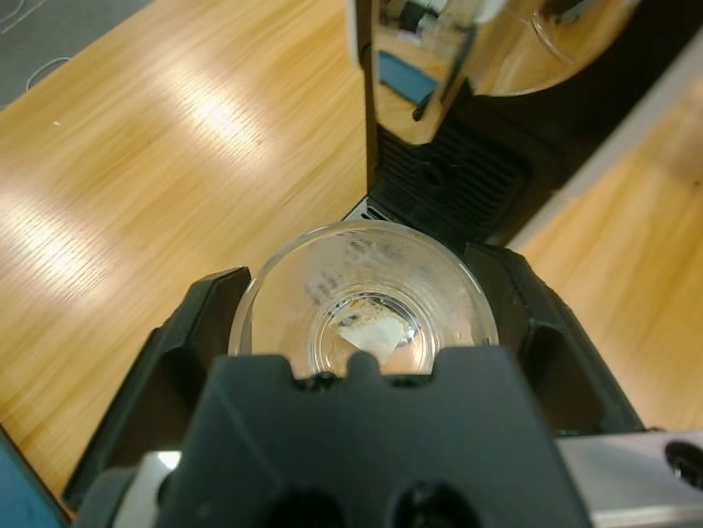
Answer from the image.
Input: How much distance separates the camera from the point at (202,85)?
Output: Roughly 28.1 cm.
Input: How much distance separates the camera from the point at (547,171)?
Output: Roughly 10.7 cm.
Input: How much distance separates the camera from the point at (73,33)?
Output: Roughly 138.4 cm.
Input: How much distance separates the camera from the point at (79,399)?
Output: Roughly 20.2 cm.
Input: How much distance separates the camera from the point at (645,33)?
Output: Roughly 6.2 cm.
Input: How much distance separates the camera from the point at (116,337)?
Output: Roughly 21.4 cm.
